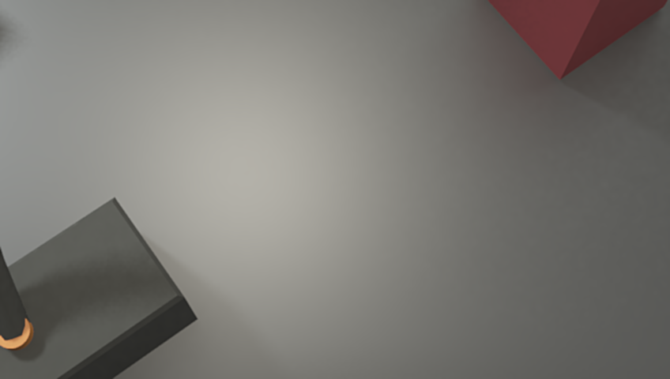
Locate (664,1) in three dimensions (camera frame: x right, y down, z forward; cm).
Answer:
(16.9, -9.6, 49.2)

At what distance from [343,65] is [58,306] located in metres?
0.187

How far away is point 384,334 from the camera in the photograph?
17.39 inches

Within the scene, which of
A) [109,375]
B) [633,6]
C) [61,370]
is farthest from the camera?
[633,6]

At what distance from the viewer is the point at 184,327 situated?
438 millimetres

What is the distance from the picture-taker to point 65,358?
0.391 metres

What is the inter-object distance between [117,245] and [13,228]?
80mm

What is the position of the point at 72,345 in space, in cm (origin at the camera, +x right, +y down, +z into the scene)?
(-10.8, 6.4, 39.3)

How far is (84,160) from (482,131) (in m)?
0.197

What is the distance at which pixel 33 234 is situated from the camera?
18.01 inches

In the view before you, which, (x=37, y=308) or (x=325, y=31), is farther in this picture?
(x=325, y=31)

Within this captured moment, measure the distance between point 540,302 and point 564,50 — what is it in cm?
12.2

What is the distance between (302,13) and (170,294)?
0.578 ft

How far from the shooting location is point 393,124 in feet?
1.568

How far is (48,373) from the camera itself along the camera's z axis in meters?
0.389

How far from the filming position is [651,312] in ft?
1.463

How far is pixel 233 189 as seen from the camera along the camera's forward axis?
18.33 inches

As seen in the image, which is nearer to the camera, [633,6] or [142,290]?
[142,290]

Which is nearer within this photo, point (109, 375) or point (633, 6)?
point (109, 375)

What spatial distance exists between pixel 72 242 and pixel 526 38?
24.5 centimetres

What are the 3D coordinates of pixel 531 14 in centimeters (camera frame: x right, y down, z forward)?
(9.6, -8.6, 47.0)

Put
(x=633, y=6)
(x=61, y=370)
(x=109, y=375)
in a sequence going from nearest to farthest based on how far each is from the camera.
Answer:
1. (x=61, y=370)
2. (x=109, y=375)
3. (x=633, y=6)

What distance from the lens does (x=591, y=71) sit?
1.602 ft
